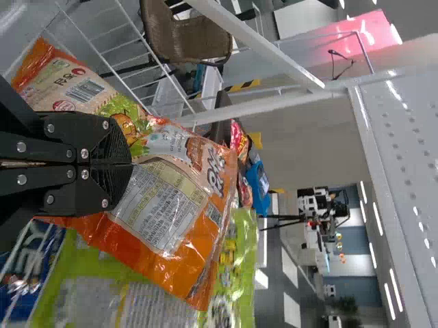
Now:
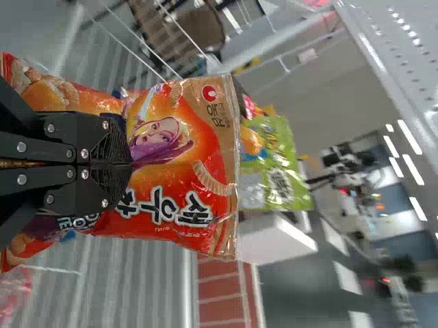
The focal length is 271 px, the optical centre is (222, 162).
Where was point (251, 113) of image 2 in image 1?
[235, 141]
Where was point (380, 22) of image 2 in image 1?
[398, 137]
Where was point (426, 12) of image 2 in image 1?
out of view
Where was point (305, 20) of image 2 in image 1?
[310, 95]
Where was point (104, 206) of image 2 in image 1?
on the gripper
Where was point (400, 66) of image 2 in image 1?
[412, 212]
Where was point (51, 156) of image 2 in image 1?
on the gripper
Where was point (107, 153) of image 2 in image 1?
on the gripper
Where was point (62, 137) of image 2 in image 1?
on the gripper
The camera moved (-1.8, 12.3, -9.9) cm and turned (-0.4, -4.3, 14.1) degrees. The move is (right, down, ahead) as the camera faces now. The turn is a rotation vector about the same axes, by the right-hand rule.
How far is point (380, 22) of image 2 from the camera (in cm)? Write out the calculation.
In image 1: (398, 137)
Lens distortion: small
Without the rotation = (398, 137) rotated by (0.4, 4.3, -14.1) degrees = (416, 87)
Shift in y = 87 - 22 = 65 px
Pixels from centre = 87 - 162 = -75 px
Depth = (focal length * move down - pixels from centre * move ahead) / shift = (271 * 12.3 - (-75) * (-9.9)) / 65 = (3333.3 - 742.5) / 65 = 2590.8 / 65 = 39.9 cm
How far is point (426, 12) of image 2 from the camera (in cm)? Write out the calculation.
In image 1: out of view, so can't triangulate
Depth by eye ~ 36.0 cm
